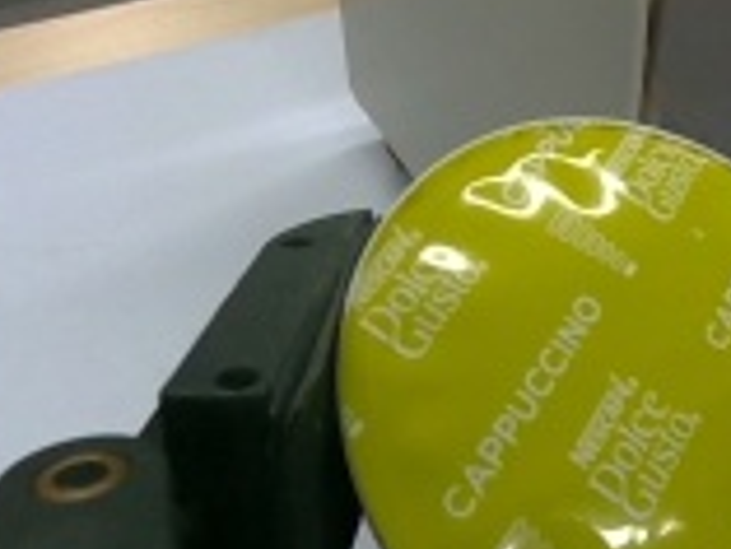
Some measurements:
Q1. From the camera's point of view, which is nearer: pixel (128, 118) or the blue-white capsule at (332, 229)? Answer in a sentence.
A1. This image doesn't seem to have a blue-white capsule in it.

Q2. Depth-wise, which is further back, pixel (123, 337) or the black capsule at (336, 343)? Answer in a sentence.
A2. There isn't a black capsule in this view.

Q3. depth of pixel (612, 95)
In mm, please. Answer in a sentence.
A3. It's about 183mm away.

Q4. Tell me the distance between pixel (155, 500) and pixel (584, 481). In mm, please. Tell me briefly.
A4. Somewhere around 33mm.

